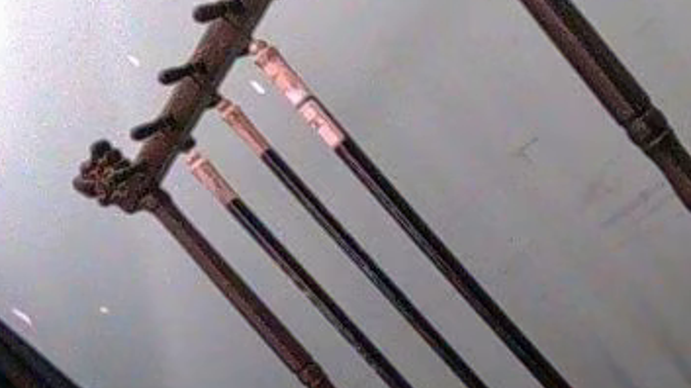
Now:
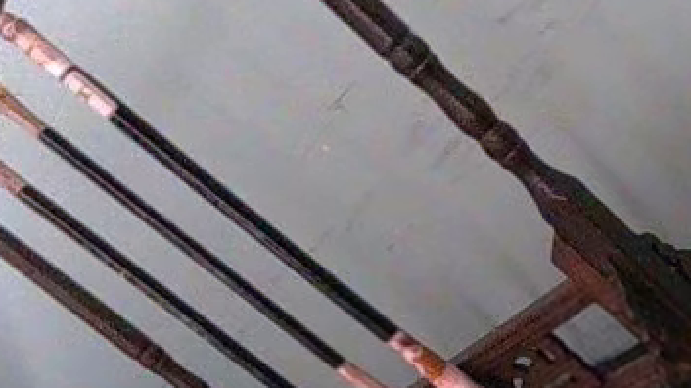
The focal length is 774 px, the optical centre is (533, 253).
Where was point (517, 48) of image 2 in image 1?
out of view
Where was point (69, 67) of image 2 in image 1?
[307, 96]
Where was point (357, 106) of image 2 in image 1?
[540, 158]
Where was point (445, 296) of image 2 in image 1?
[589, 354]
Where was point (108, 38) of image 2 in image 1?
[313, 65]
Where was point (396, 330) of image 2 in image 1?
out of view
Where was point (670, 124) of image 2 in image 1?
out of view
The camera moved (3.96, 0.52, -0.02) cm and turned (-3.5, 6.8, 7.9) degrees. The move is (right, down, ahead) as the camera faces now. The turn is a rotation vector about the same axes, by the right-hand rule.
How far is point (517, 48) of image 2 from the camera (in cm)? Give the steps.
Match in image 1: out of view, so can't triangulate
Depth by eye ≈ 36.0 cm
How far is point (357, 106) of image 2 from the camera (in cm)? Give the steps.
Match in image 1: (540, 158)
Lens distortion: small
Corrected for the turn = (540, 158) rotated by (3.5, -6.8, -7.9) degrees = (431, 115)
Disparity in x = 431 - 357 = 74 px
Pixels from centre = 431 - 533 = -102 px
Depth = (focal length · move right - pixels from centre · move ahead) / disparity = (774 · 3.96 - (-102) · (-0.02)) / 74 = (3065.04 - 2.04) / 74 = 3063 / 74 = 41.4 cm
